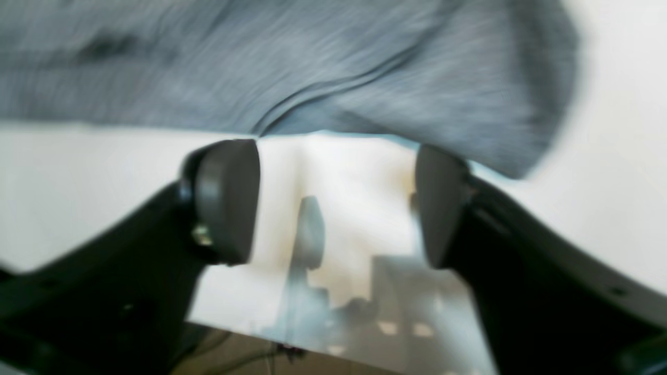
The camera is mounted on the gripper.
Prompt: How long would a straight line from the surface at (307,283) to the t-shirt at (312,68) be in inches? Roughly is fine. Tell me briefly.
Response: Around 6 inches, point to point.

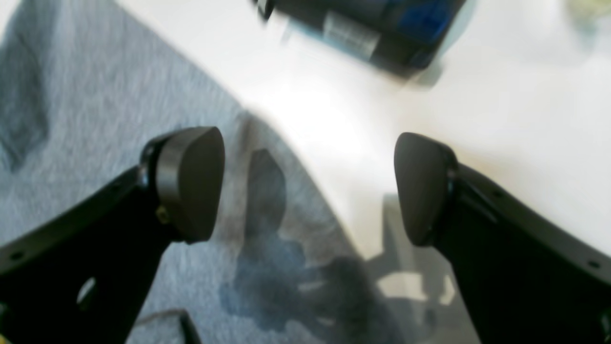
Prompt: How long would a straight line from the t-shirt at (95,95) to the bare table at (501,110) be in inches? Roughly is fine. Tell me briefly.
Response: Around 9 inches, point to point.

